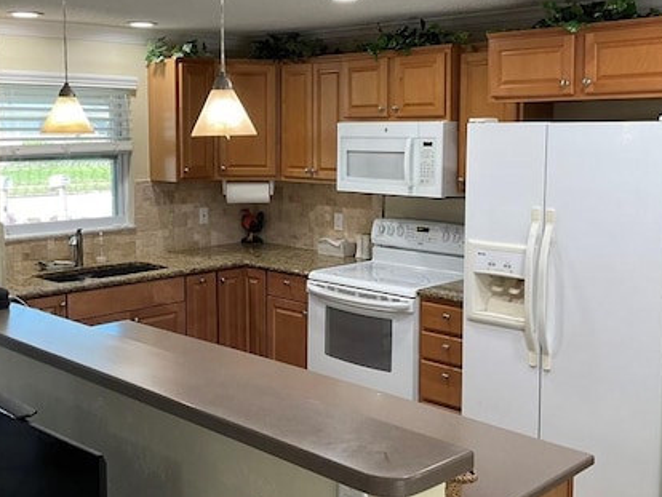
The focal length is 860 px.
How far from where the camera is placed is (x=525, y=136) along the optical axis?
12.1ft

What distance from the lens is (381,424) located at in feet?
5.85

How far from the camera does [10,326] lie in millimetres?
2594

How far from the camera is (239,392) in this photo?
2.01 meters

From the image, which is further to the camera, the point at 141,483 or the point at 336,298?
the point at 336,298

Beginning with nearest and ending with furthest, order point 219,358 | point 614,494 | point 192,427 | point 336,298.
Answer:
point 192,427, point 219,358, point 614,494, point 336,298

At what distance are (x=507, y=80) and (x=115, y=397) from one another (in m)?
2.54

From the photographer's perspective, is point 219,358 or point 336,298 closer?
point 219,358

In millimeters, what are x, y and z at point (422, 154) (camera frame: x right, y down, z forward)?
(489, -503, 4564)

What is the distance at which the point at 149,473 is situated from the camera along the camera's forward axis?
2.15 metres

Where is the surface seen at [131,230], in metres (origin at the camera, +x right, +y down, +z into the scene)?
(-1.27, -0.11, 5.44)

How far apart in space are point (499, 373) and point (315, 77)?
2.23m

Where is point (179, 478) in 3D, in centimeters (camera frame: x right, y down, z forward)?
(-36, 55, 206)

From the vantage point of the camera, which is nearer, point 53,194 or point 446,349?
point 446,349

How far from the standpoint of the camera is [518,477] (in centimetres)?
208

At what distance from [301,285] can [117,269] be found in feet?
3.72

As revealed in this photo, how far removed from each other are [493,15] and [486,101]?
1.55 feet

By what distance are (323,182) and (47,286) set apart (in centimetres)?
183

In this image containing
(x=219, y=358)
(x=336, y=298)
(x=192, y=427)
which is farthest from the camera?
(x=336, y=298)

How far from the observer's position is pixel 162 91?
17.4ft

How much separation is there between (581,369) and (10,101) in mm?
3384

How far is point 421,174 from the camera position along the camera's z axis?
15.0ft

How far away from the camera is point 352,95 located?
4991 millimetres
